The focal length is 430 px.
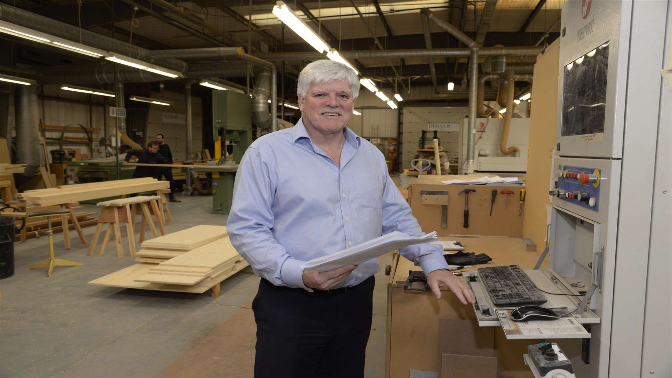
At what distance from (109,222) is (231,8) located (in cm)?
478

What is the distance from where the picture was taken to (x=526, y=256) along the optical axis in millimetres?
2338

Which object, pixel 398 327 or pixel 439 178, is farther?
pixel 439 178

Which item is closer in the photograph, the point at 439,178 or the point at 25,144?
the point at 439,178

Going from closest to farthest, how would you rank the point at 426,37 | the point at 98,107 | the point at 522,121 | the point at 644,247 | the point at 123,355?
the point at 644,247 → the point at 123,355 → the point at 522,121 → the point at 426,37 → the point at 98,107

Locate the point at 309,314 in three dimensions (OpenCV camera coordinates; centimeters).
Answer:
(-9, 41, 142)

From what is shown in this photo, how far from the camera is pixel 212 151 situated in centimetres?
1605

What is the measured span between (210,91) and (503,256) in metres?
15.5

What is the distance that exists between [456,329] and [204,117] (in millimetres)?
16000

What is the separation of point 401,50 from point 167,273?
6493 mm

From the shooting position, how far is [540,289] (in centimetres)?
151

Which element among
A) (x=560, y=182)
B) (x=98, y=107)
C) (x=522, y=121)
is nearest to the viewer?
(x=560, y=182)

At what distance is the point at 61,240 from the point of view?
18.9ft

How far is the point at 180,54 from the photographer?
25.1 ft

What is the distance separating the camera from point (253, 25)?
8836mm

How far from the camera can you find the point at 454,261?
7.08 ft

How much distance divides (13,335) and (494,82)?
9096mm

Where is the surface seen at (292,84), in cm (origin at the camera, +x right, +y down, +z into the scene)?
(-153, -363, 1507)

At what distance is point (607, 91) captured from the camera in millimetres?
1285

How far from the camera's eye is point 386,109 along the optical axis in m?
17.0

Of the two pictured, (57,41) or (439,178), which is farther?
(57,41)

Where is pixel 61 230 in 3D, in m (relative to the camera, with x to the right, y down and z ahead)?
(-4.00, 0.60, 6.30)

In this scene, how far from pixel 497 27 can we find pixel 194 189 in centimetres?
807
